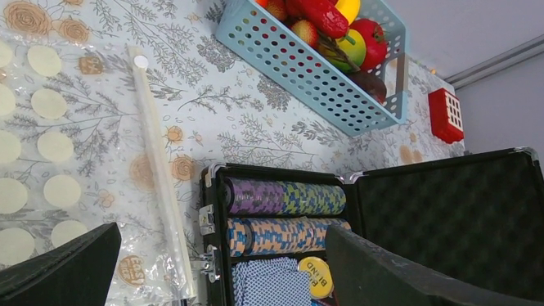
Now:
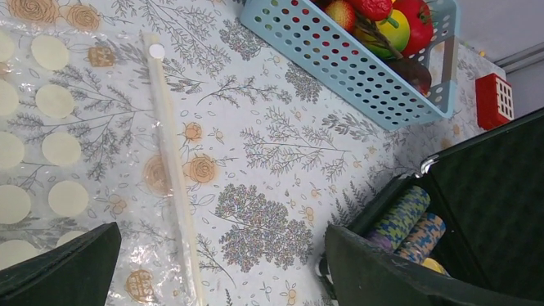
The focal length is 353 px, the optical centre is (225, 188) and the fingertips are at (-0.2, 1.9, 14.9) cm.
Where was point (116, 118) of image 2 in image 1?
[104, 120]
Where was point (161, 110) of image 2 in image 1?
[146, 115]
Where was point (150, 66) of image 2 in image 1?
[135, 75]
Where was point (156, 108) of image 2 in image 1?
[141, 112]
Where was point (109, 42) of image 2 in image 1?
[97, 52]
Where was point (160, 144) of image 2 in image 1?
[145, 145]
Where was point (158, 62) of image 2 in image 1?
[142, 71]
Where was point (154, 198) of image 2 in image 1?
[140, 193]
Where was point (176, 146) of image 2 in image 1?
[160, 147]
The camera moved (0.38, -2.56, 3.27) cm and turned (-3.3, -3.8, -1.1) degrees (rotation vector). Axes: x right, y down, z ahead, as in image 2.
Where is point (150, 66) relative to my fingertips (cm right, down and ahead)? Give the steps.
In image 1: (135, 75)
Lens distortion: small
Without the rotation = (135, 75) rotated by (3.3, 3.8, 1.1) degrees = (160, 52)
Shift in y = 52 - 66 = -14 px
Pixels from centre = 52 - 188 = -136 px
Depth = (focal length · move down - pixels from centre · move ahead) / shift = (353 · (-2.56) - (-136) · 3.27) / (-14) = (-903.68 - (-444.72)) / (-14) = -458.96 / (-14) = 32.8 cm
Right of the camera = (x - centre x) · depth / focal length = (150 - 225) · 32.8 / 353 = -7.0 cm
Down from the camera = (y - centre y) · depth / focal length = (66 - 188) · 32.8 / 353 = -11.3 cm
Offset = (right, down, depth) - fingertips = (-7.0, -11.3, 32.8) - (-0.2, 1.9, 14.9) = (-6.8, -13.2, 17.9) cm
Between the fingers? no
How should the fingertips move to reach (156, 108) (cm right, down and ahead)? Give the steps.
In image 1: (141, 112)
Lens distortion: small
Without the rotation = (141, 112) rotated by (3.3, 3.8, 1.1) degrees = (166, 90)
Shift in y = 90 - 108 = -18 px
Pixels from centre = 90 - 188 = -98 px
Depth = (focal length · move down - pixels from centre · move ahead) / shift = (353 · (-2.56) - (-98) · 3.27) / (-18) = (-903.68 - (-320.46)) / (-18) = -583.22 / (-18) = 32.4 cm
Right of the camera = (x - centre x) · depth / focal length = (156 - 225) · 32.4 / 353 = -6.3 cm
Down from the camera = (y - centre y) · depth / focal length = (108 - 188) · 32.4 / 353 = -7.3 cm
Offset = (right, down, depth) - fingertips = (-6.3, -7.3, 32.4) - (-0.2, 1.9, 14.9) = (-6.1, -9.2, 17.5) cm
Between the fingers? no
